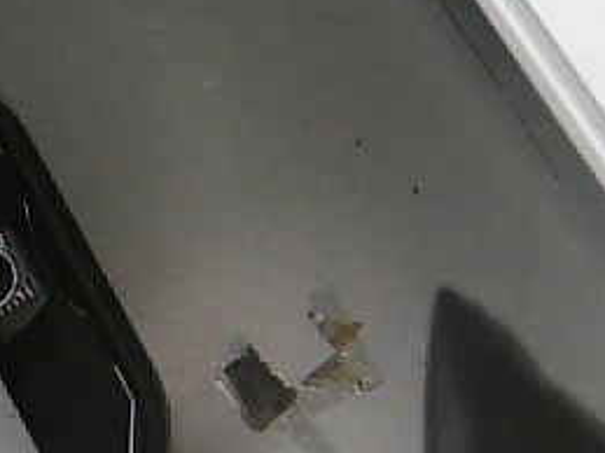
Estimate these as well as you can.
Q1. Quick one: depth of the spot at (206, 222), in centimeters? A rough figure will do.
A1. 106

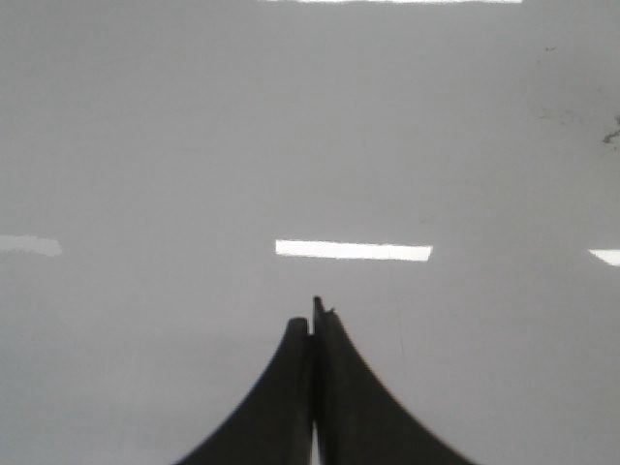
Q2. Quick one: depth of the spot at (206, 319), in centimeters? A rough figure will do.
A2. 37

